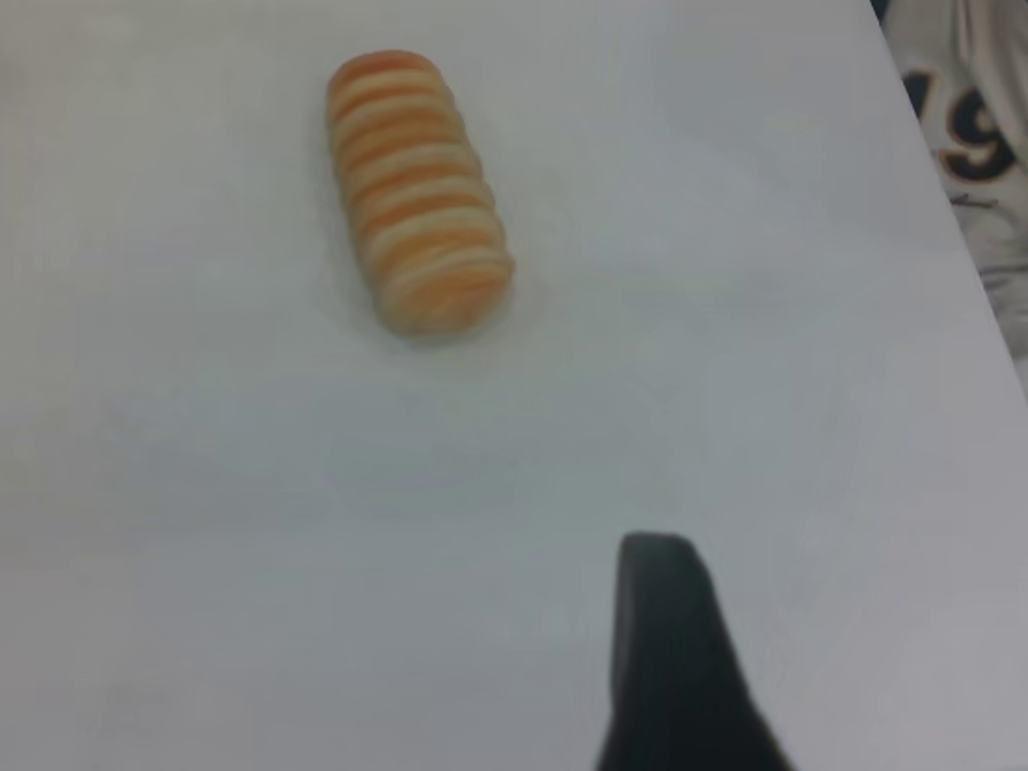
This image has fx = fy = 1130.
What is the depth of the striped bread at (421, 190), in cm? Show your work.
True span ≈ 6.1 cm
Opposite edges: (349, 213), (482, 171)
Apparent span = √((482 − 349)² + (213 − 171)²) = 139 px
Distance from the camera = focal length × true span / apparent span = 1130 × 6.1 / 139 = 49.6 cm
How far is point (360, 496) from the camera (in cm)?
44.8
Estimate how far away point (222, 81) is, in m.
0.56
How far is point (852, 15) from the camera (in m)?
0.60
